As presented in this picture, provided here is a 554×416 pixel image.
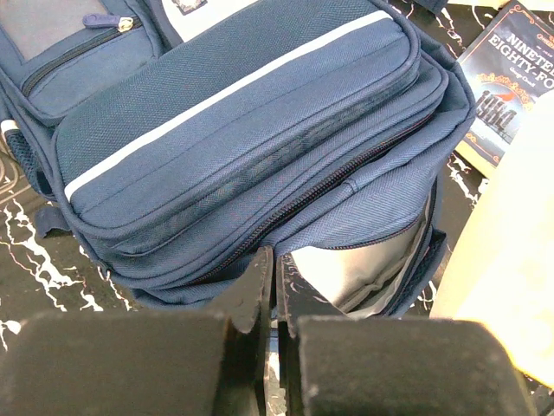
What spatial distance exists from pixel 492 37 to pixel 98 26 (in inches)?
17.60

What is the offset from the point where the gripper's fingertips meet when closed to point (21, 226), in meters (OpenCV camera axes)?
(-0.254, -0.004, 0.183)

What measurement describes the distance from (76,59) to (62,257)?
0.616ft

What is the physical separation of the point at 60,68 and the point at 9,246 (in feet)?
0.591

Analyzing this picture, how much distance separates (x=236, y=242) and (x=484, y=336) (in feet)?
0.381

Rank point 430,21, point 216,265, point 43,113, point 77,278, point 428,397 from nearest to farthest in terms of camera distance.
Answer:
1. point 428,397
2. point 216,265
3. point 43,113
4. point 77,278
5. point 430,21

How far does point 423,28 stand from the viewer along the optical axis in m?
0.427

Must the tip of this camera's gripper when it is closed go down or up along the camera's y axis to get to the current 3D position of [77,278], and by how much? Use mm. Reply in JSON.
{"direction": "down", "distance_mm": 47}

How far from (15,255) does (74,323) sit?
380 mm

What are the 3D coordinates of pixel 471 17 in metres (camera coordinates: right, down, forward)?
(0.253, -0.253, 0.438)

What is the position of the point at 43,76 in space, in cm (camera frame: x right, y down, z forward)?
(-20.4, -11.7, 29.1)

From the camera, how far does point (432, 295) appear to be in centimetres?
36.8

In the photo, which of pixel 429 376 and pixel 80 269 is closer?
pixel 429 376

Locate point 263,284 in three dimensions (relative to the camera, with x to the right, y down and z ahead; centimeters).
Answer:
(-0.4, 2.1, 9.9)

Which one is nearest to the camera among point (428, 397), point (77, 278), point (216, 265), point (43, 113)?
point (428, 397)

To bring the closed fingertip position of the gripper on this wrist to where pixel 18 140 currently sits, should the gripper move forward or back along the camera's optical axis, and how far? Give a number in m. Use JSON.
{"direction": "forward", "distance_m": 0.129}

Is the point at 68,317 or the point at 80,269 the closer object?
the point at 68,317

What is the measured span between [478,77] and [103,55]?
0.411m

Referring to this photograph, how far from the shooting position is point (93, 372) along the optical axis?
3.0 cm

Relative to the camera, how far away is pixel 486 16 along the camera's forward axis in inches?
17.36

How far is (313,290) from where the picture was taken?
9.3 cm

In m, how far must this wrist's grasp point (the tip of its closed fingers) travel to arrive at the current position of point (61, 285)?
0.282

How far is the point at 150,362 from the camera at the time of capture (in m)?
0.035

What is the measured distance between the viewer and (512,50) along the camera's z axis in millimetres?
415

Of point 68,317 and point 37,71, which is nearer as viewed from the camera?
point 68,317

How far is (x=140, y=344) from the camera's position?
0.033 m

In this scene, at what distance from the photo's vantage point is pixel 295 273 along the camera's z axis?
109 millimetres
